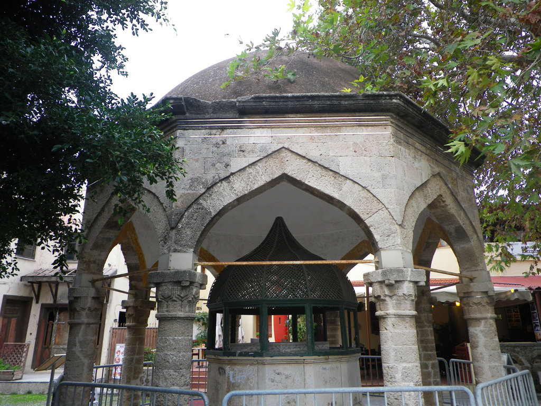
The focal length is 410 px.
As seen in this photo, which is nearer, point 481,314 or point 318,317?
point 481,314

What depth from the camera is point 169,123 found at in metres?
5.36

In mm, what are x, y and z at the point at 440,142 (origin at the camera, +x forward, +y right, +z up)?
(5938, 2463, 875)

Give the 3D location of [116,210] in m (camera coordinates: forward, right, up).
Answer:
(4.07, -1.53, -0.08)

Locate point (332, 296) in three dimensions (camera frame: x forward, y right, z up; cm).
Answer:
(561, 85, -128)

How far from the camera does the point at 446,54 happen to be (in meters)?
5.40

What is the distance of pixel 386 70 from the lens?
7445 millimetres

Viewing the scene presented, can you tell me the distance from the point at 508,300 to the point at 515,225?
2.25 metres

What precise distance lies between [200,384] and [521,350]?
706 cm

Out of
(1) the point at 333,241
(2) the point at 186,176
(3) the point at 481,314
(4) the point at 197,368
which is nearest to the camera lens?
(2) the point at 186,176

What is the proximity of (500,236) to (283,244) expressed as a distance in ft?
16.5

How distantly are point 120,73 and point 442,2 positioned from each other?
219 inches

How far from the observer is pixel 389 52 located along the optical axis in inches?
279

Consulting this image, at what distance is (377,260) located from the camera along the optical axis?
15.6ft

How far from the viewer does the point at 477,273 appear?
19.9ft

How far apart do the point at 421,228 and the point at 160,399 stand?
5.46 metres

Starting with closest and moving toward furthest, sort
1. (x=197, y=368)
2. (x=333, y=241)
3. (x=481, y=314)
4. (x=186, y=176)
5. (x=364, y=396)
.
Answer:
(x=186, y=176), (x=481, y=314), (x=364, y=396), (x=333, y=241), (x=197, y=368)

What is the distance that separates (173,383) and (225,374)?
49.8 inches

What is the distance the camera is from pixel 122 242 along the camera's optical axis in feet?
26.5

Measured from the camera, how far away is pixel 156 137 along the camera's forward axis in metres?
4.20

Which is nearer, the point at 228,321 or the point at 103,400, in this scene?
the point at 228,321

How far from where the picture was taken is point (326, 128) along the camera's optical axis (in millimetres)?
5223
